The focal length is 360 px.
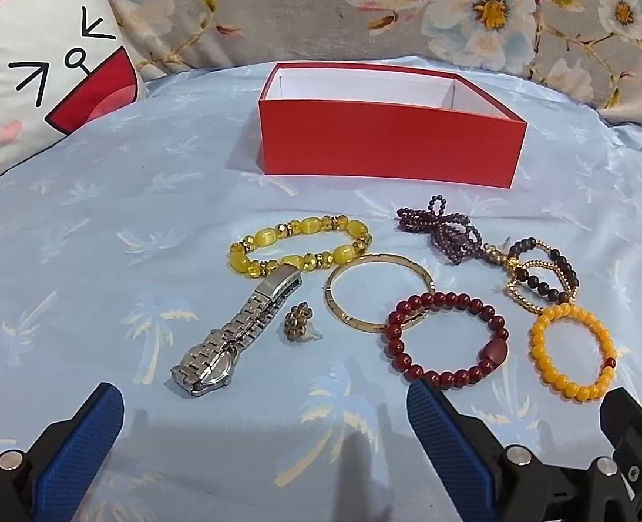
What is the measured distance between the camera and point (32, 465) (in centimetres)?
5.2

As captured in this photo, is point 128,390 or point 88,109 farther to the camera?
point 88,109

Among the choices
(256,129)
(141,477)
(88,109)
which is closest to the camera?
(141,477)

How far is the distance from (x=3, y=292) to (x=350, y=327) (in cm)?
23.3

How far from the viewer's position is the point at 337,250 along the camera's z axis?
0.21 metres

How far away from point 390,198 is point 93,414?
0.24 metres

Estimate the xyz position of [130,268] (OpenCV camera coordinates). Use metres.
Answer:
(-0.117, 0.004, 0.202)

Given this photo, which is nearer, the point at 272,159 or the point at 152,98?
the point at 272,159

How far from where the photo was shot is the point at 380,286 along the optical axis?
20.0 cm

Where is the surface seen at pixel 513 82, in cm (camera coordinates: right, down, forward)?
(37.7, -33.5, 55.6)

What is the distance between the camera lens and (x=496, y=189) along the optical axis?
29.9cm

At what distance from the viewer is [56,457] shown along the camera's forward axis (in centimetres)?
5.8

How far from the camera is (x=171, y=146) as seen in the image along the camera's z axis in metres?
0.35

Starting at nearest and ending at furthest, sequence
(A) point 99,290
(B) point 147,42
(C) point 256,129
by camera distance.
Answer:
1. (A) point 99,290
2. (C) point 256,129
3. (B) point 147,42

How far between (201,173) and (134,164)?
0.09 m

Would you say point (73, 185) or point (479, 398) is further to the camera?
point (73, 185)

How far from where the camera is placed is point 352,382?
0.15 metres

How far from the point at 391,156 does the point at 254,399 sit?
221 mm

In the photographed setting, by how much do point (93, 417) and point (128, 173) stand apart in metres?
0.29

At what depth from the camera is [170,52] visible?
54.4 cm

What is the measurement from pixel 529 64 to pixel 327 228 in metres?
0.62

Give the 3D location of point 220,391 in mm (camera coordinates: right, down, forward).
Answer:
(-43, 57, 146)

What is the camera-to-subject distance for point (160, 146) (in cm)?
35.7
